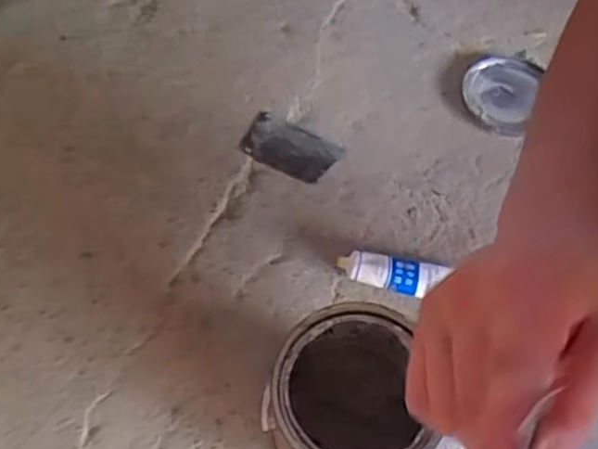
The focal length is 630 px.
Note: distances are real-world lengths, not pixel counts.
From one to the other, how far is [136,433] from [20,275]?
0.234 metres

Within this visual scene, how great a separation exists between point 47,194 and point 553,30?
2.488 ft

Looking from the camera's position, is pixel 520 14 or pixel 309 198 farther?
pixel 520 14

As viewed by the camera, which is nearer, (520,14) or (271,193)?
(271,193)

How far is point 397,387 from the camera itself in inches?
26.71

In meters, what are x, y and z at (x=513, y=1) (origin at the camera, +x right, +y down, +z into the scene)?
(0.314, -0.327, 0.928)

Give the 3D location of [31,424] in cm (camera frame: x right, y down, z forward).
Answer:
(-28.3, 21.2, 67.2)

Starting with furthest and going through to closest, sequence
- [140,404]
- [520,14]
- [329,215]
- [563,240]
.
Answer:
1. [520,14]
2. [329,215]
3. [140,404]
4. [563,240]

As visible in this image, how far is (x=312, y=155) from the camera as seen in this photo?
0.836 meters

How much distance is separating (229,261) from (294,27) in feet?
1.231

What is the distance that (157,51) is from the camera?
87.0cm

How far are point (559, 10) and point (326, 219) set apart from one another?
1.643ft

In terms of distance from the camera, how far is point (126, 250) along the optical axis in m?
0.768

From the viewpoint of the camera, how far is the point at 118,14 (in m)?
0.889

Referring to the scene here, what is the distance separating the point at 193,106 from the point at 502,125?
1.358 ft

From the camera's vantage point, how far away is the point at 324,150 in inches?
33.20

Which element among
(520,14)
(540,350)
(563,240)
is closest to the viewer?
(540,350)

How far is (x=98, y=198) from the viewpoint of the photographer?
798 mm

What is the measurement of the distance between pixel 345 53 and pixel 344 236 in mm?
308

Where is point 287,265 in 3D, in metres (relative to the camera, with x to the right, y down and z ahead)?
(-0.013, 0.049, 0.759)

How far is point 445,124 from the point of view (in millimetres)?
873

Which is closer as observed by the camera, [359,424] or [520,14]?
[359,424]

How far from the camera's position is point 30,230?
2.525 ft
